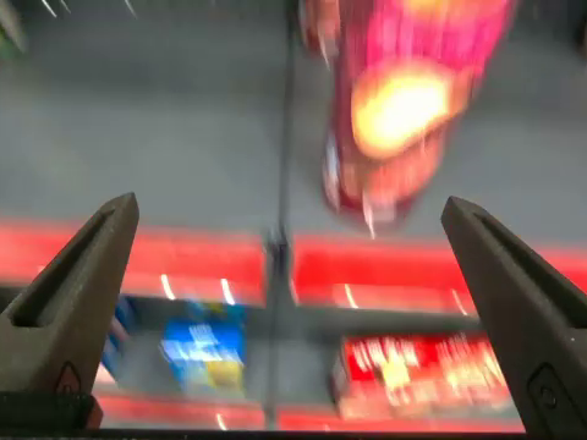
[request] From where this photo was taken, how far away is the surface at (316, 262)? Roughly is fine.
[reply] Maybe 27 centimeters.
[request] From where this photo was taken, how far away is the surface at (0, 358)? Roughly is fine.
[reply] Maybe 6 centimeters.
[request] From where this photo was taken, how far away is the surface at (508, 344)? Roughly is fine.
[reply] Maybe 9 centimeters.
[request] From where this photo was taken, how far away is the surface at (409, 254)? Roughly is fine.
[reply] Maybe 27 centimeters.
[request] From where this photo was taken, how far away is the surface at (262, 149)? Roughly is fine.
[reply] Maybe 32 centimeters.
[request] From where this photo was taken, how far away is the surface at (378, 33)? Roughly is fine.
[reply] Maybe 18 centimeters.
